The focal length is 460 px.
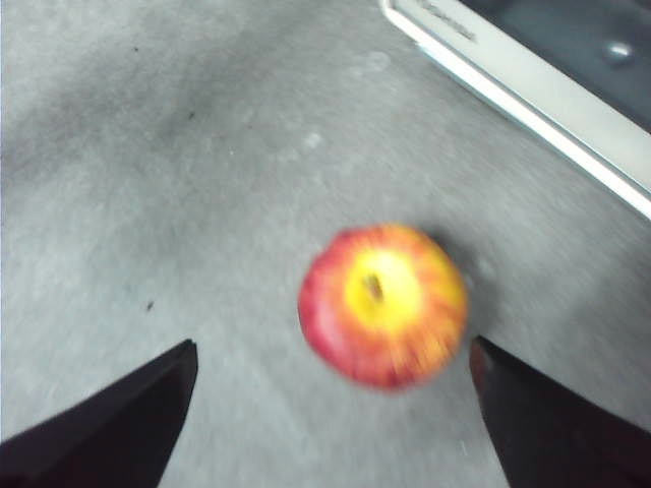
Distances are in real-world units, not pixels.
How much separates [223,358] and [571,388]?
0.17m

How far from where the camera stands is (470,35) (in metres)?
0.21

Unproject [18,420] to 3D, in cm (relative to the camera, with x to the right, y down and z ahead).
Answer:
(-18.1, 10.2, 26.3)

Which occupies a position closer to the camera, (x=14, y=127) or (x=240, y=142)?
(x=240, y=142)

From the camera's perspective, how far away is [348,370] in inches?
7.24

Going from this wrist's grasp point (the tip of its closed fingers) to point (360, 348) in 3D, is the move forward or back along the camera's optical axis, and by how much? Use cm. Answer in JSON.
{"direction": "forward", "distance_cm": 5.6}

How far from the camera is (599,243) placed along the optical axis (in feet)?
0.75

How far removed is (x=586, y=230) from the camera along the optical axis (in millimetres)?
231

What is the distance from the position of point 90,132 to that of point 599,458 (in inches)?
13.01

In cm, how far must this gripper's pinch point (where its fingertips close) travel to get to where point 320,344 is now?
6.6

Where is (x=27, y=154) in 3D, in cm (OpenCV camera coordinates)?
(-20.8, -6.0, 31.4)

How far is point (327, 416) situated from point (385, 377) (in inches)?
2.63

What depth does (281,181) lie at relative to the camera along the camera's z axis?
271mm

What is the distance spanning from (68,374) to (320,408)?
149mm

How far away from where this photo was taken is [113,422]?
0.08 m

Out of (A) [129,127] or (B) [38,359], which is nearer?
(B) [38,359]

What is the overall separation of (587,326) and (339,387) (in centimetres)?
12.4

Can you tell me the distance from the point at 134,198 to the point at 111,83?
91 mm

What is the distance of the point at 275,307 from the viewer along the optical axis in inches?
9.91

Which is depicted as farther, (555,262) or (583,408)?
(555,262)

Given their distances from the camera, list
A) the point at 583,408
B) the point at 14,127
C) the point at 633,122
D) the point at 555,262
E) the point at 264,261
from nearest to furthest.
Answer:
the point at 583,408, the point at 633,122, the point at 555,262, the point at 264,261, the point at 14,127

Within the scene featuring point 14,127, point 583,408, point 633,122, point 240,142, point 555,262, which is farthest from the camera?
point 14,127

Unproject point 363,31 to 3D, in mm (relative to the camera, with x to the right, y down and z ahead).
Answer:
(19, -132, 288)

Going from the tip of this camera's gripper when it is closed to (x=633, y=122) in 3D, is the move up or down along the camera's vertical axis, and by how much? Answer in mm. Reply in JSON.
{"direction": "up", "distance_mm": 76}

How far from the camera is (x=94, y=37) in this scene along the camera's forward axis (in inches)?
13.02

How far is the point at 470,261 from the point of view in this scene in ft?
0.78

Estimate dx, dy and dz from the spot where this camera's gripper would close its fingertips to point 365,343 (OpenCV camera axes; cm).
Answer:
(1.2, 1.0, 5.6)
